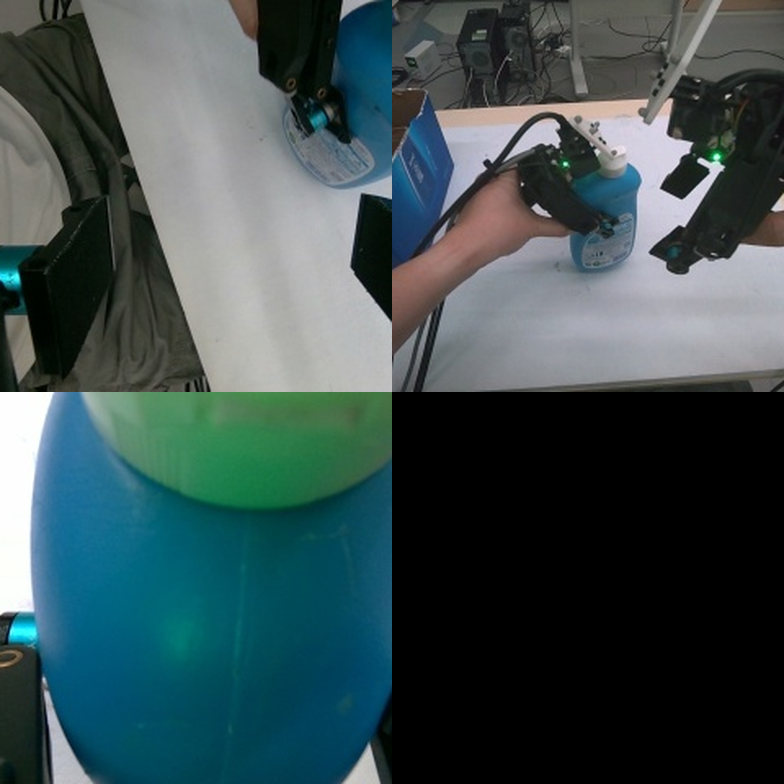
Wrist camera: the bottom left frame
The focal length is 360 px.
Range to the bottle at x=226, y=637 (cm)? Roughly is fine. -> Approx. 6 centimeters
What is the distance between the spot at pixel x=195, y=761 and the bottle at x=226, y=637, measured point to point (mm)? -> Approx. 23 millimeters
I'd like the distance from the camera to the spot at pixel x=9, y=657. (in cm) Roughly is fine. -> Approx. 8 centimeters
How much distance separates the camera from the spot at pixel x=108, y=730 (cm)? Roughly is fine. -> Approx. 6 centimeters
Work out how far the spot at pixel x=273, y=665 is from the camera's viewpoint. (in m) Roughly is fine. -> Approx. 0.06 meters
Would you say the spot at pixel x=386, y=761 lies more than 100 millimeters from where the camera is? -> No
